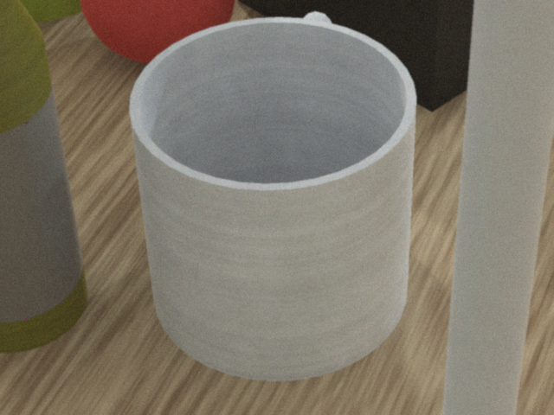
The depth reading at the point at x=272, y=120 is 48.4 cm.
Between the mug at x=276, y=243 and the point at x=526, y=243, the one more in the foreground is the point at x=526, y=243.
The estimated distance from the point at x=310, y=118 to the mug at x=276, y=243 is 8.8 cm.
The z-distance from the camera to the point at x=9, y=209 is 42.0 cm.
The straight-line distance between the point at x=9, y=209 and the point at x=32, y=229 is 1.3 cm.
